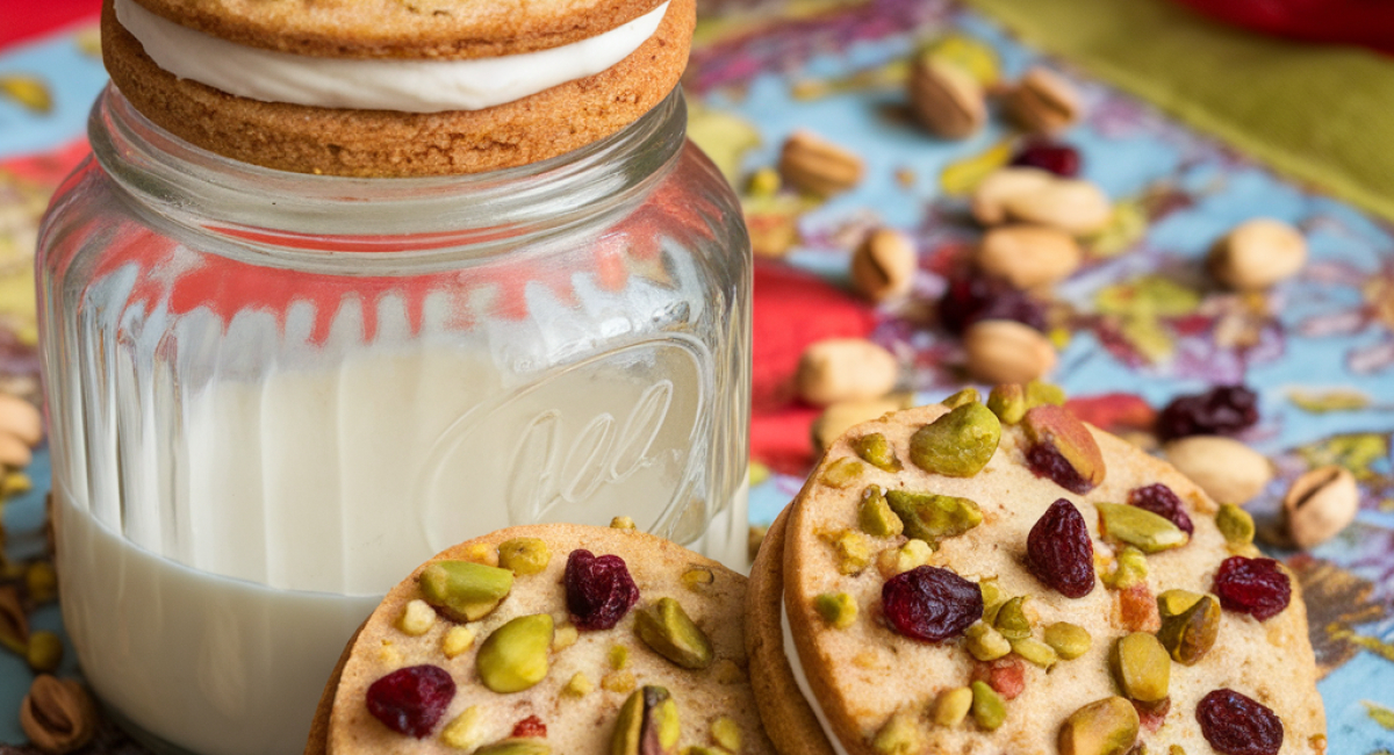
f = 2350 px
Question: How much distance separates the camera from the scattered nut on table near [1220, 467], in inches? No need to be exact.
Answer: The scattered nut on table near [1220, 467] sits 13 in from the camera.

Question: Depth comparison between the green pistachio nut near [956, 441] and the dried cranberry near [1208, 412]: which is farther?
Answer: In terms of distance to the camera, between the green pistachio nut near [956, 441] and the dried cranberry near [1208, 412] the larger belongs to the dried cranberry.

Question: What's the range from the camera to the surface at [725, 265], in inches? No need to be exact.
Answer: The distance between the lens and the surface at [725, 265] is 11 in.

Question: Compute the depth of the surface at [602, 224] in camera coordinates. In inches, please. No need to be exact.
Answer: The range from the camera to the surface at [602, 224] is 11 in.

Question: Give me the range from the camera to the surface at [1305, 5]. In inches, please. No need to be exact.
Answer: Measured from the camera, the surface at [1305, 5] is 18 in away.

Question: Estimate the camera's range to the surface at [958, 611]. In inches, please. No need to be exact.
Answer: The surface at [958, 611] is at a depth of 10 in.

